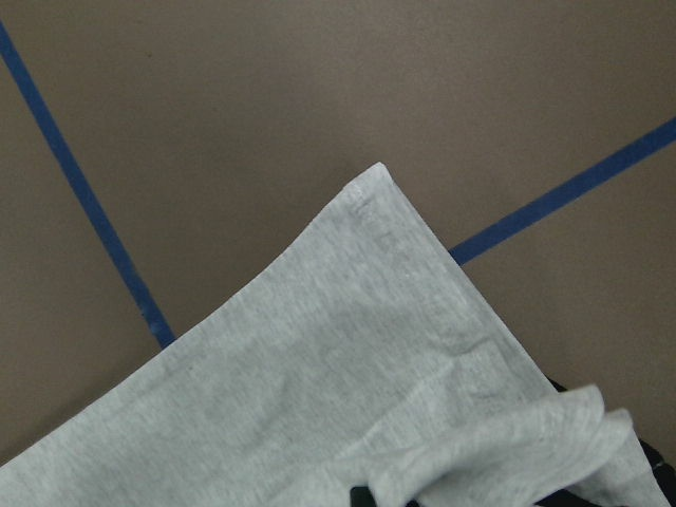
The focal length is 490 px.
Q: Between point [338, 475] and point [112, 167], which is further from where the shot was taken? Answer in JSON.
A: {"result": "point [112, 167]"}
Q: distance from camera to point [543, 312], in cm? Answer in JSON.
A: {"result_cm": 24.2}
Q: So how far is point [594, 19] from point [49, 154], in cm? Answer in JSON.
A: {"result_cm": 30.5}
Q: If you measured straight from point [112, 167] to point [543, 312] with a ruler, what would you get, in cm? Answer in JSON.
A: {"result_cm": 24.4}
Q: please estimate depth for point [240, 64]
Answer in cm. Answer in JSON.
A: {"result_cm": 26.9}
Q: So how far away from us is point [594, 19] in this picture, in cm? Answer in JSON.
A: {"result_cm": 24.6}
